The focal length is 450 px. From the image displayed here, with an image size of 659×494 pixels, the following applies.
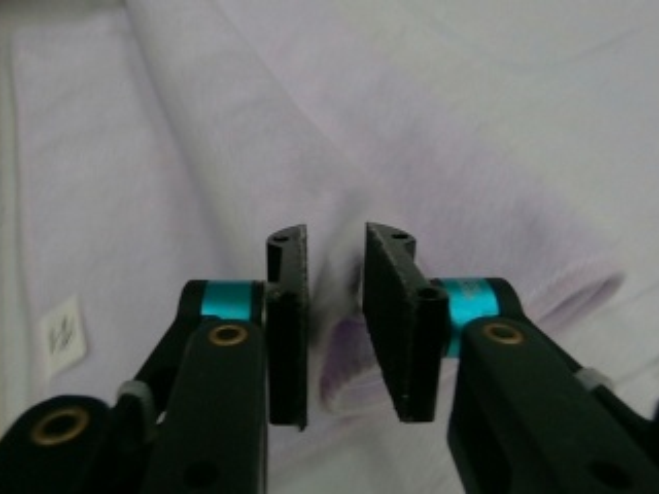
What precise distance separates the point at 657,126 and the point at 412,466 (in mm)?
180

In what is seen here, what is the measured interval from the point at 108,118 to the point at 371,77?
15.7cm

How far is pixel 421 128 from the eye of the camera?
0.22 m

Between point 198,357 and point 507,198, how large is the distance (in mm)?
155

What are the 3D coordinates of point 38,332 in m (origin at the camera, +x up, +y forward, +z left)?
(-0.036, 0.178, 0.123)

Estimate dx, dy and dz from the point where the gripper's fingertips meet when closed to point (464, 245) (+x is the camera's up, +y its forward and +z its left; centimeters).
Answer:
(0.7, 6.5, -5.3)

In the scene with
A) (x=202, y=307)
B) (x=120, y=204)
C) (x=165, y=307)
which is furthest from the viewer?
(x=120, y=204)

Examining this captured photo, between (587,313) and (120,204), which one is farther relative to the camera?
(120,204)

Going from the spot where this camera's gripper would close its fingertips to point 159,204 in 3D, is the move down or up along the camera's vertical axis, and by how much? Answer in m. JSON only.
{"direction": "up", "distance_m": 0.027}

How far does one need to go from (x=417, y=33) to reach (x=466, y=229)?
143 mm

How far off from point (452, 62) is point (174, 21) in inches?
6.25

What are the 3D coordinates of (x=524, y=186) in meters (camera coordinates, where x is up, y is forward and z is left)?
(0.024, 0.187, -0.078)

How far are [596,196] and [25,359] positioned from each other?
0.24 meters

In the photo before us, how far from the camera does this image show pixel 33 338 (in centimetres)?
17.7

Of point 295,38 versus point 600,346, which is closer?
point 600,346

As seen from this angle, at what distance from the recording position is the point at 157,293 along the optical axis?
184mm

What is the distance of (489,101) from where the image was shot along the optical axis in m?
0.23

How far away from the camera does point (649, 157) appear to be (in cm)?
19.8

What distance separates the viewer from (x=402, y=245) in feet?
0.32

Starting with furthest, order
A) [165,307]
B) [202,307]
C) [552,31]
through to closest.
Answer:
[552,31] → [165,307] → [202,307]

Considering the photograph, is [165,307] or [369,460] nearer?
[369,460]

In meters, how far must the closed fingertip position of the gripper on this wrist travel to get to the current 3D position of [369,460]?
0.07

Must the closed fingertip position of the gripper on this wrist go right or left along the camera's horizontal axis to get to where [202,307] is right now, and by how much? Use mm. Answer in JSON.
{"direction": "left", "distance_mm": 22}

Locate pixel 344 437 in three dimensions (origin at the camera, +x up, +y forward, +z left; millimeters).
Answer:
(-62, 146, -5)

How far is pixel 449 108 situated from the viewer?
22.6cm

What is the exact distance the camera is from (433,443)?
0.468 ft

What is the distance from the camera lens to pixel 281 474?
0.464ft
